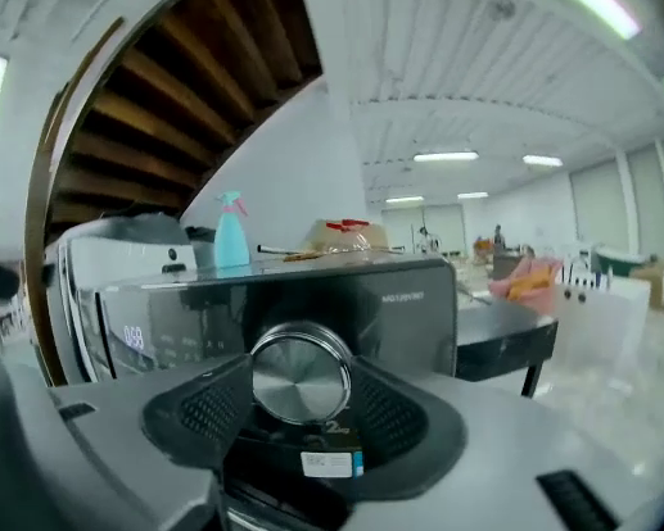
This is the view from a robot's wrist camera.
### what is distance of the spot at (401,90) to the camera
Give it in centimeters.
around 179.4 cm

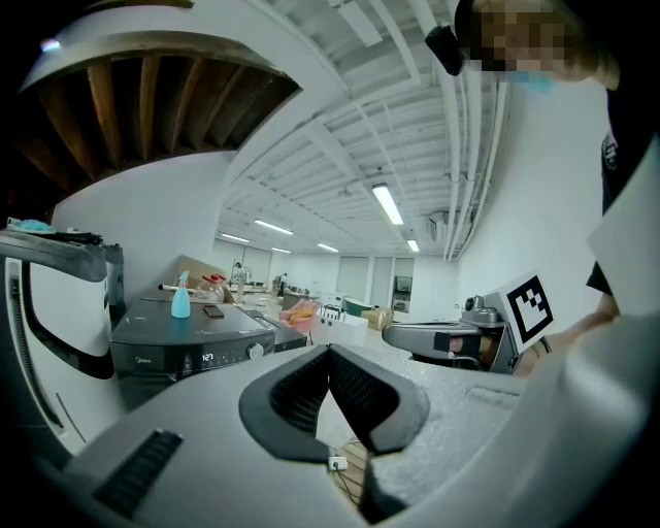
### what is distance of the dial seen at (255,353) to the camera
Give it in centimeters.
around 52.4 cm

